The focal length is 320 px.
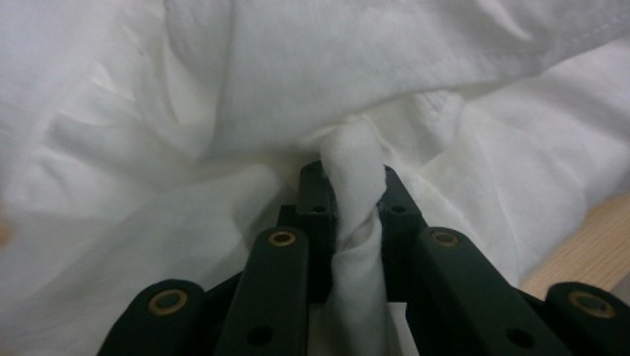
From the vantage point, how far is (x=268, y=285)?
60 millimetres

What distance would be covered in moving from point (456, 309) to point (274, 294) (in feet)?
0.105

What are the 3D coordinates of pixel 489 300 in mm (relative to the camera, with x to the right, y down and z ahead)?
(30, 21, 56)

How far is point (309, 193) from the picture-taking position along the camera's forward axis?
9.1cm

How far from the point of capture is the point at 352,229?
3.32 inches

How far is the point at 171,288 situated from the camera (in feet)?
0.207

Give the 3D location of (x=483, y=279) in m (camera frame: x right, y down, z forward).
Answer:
(0.032, 0.019, 0.061)

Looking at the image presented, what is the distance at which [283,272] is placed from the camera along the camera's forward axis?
0.064m

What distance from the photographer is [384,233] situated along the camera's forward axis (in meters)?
0.082

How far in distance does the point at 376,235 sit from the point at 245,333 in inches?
1.65

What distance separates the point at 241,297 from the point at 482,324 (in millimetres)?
40

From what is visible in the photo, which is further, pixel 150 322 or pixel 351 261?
pixel 351 261

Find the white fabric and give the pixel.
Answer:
(223, 89)

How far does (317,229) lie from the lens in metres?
0.082

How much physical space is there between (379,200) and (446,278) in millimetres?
31

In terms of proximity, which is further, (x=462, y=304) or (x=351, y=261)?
(x=351, y=261)

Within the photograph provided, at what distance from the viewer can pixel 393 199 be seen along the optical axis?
0.087 meters
